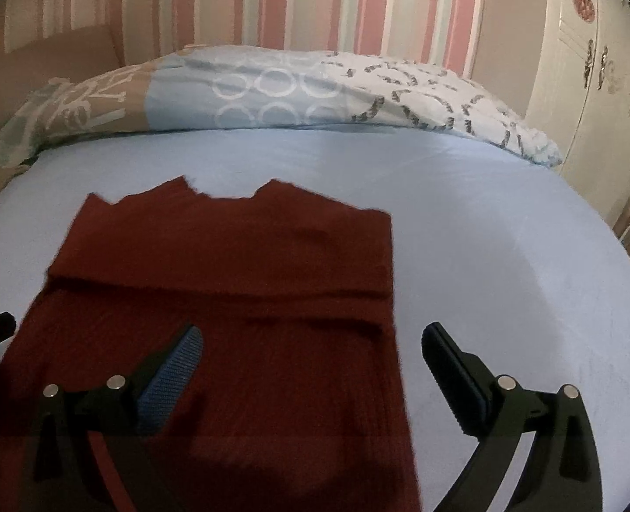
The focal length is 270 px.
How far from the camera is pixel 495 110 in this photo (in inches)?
24.08

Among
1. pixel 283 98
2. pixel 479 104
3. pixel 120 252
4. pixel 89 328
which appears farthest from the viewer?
pixel 479 104

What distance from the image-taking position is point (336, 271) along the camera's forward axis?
0.803ft

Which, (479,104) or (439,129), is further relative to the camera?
(479,104)

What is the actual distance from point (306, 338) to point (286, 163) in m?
0.312

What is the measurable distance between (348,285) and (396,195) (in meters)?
0.212

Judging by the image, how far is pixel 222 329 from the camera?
20.8cm

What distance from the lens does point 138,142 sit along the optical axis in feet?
1.660

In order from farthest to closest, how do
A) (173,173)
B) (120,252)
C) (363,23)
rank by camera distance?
(363,23), (173,173), (120,252)

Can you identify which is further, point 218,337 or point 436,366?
point 218,337

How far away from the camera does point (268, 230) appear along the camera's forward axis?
0.941ft

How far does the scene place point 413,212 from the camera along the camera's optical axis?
0.357m

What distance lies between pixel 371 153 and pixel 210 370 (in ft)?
1.462

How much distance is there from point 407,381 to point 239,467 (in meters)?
0.145

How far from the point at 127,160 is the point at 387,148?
544mm

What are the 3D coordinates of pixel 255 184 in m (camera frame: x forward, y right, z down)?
(0.379, -0.086, -0.104)

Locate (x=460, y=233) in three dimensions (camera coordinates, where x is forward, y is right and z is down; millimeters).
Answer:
(334, 201, -31)

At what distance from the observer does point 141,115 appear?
1.651 feet

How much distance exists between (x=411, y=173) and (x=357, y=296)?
302 mm

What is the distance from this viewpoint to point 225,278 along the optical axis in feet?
0.773

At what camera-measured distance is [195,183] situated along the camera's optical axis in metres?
0.378

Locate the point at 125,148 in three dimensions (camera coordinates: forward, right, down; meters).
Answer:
(0.489, -0.448, -0.253)
